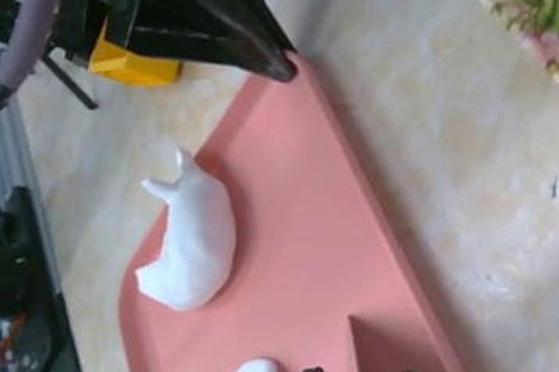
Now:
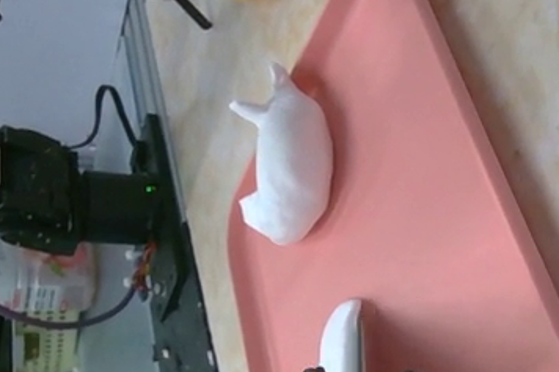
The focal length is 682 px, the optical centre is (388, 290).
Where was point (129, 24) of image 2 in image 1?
out of view
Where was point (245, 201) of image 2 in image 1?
[143, 270]
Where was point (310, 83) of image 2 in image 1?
[212, 166]
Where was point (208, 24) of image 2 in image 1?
[93, 105]
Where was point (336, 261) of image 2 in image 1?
[238, 324]
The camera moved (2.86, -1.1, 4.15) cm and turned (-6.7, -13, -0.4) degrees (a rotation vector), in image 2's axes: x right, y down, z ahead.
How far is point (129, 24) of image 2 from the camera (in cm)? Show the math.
In image 1: out of view, so can't triangulate
Depth ≈ 76.2 cm
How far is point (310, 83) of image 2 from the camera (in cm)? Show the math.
In image 1: (212, 166)
Lens distortion: small
With the camera's turn undone = (212, 166) rotated by (6.7, 13, 0.4) degrees = (369, 86)
Shift in x = 369 - 310 = 59 px
Pixels from centre = 369 - 388 = -19 px
Depth = (focal length · move right - pixels from centre · move ahead) / shift = (682 · 2.86 - (-19) · 4.15) / 59 = (1950.52 - (-78.85)) / 59 = 2029.37 / 59 = 34.4 cm
